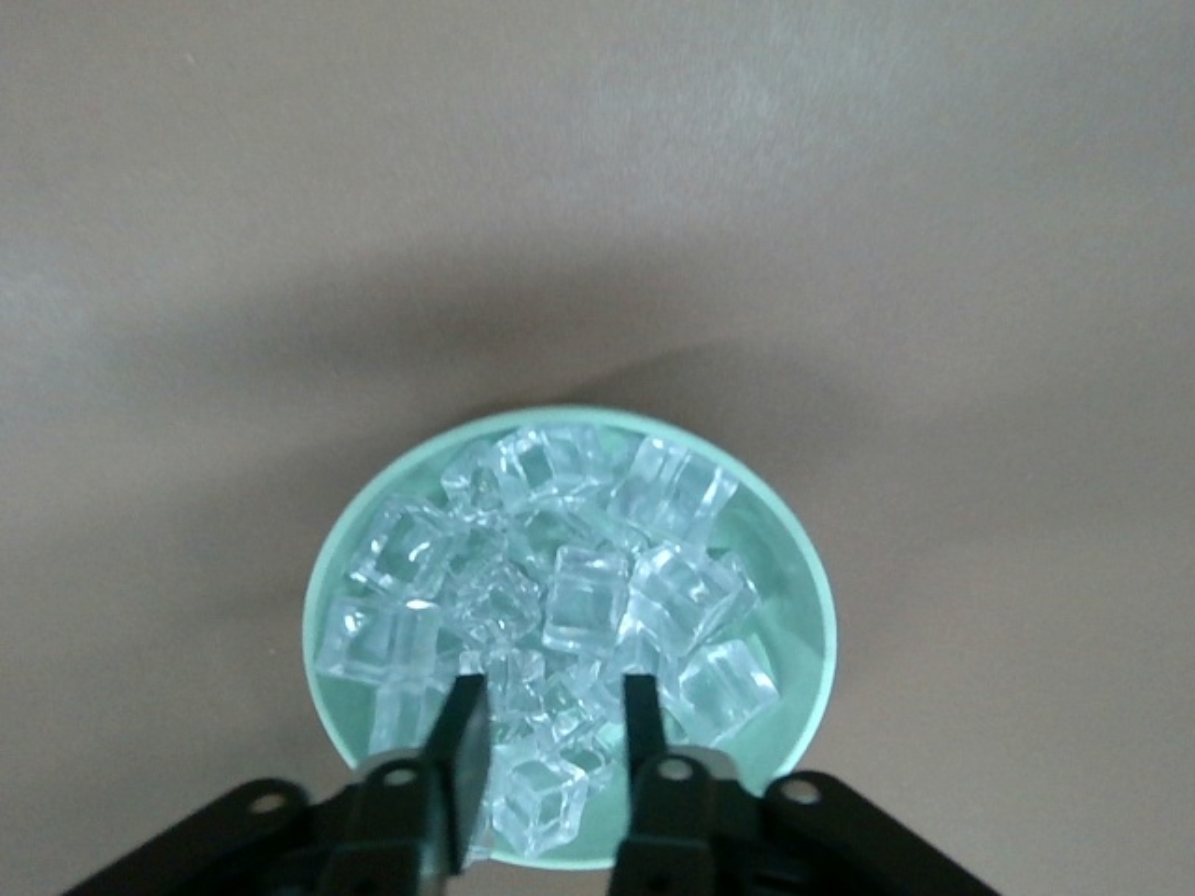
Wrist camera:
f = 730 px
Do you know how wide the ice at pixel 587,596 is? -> 0.8 inches
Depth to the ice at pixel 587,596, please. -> 7.7 inches
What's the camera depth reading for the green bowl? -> 7.3 inches
